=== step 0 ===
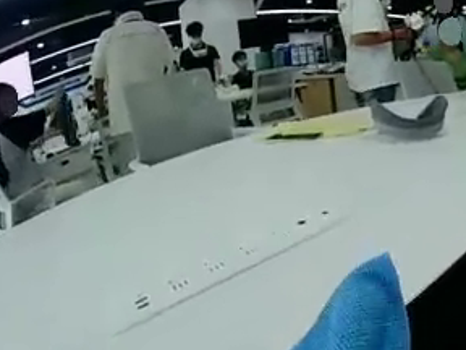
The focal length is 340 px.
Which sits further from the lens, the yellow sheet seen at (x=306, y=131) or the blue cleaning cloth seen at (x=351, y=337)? yellow sheet
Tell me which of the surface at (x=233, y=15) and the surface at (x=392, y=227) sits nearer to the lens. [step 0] surface at (x=392, y=227)
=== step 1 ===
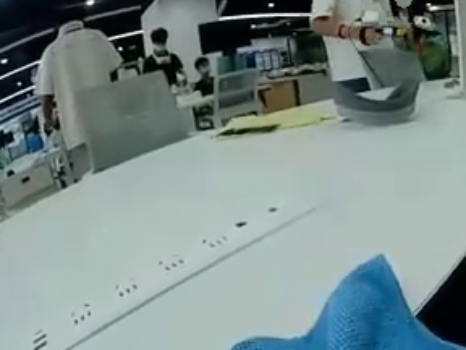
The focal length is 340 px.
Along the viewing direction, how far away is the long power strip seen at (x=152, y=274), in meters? 0.256
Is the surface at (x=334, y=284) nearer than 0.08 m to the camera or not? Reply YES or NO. NO
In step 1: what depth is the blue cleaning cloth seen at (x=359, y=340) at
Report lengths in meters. 0.112
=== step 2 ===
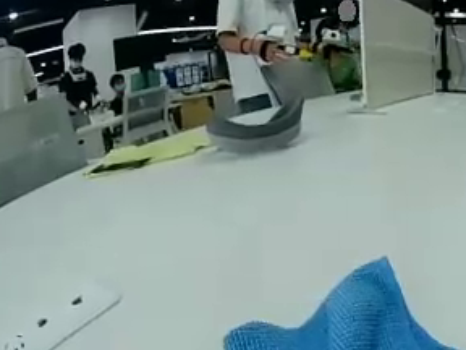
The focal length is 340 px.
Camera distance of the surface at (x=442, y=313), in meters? 0.139
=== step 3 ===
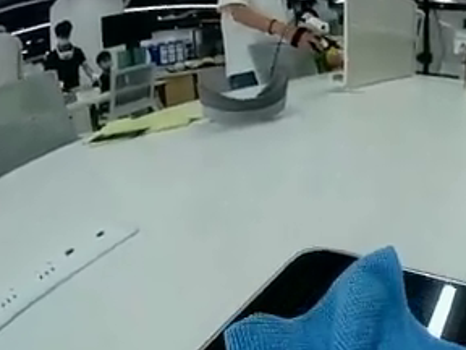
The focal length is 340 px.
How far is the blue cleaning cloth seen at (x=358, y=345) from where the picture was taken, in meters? 0.110
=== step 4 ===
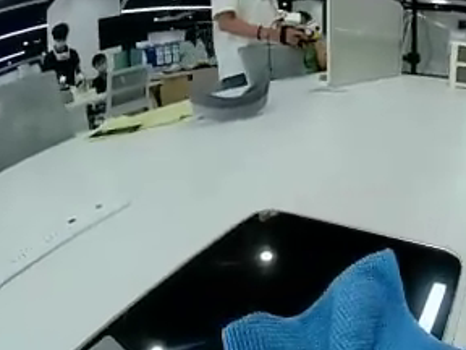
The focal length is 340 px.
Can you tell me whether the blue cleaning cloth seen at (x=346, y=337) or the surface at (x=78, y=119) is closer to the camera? blue cleaning cloth seen at (x=346, y=337)
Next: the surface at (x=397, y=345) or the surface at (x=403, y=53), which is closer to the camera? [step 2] surface at (x=397, y=345)
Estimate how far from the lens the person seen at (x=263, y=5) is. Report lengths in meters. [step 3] 1.324
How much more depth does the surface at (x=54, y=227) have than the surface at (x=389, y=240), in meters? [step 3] 0.120
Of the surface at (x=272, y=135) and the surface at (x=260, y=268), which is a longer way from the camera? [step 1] surface at (x=272, y=135)
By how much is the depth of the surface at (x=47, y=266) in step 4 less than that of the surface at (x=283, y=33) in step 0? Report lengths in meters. 3.741
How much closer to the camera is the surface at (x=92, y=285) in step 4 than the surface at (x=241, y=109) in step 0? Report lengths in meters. 3.236
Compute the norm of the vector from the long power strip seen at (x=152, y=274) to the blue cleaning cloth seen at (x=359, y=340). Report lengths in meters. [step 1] 0.183
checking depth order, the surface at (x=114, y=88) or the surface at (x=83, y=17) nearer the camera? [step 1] surface at (x=114, y=88)
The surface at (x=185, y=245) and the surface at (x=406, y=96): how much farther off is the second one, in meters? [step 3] 0.537
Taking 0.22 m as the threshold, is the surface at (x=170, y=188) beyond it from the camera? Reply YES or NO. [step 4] YES
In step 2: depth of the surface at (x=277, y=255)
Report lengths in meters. 0.235
